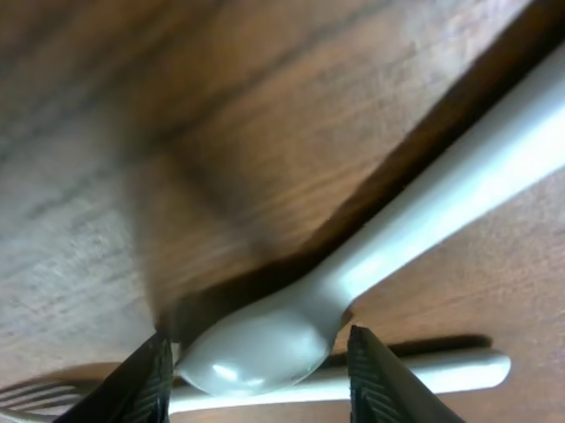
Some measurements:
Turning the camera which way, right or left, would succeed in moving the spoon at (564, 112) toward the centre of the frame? right
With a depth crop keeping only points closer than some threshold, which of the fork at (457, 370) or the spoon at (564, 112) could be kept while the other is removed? the spoon
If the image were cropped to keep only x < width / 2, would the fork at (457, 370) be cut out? yes
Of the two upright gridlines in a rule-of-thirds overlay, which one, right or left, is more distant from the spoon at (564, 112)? left
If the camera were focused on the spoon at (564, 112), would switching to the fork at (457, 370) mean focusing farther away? yes
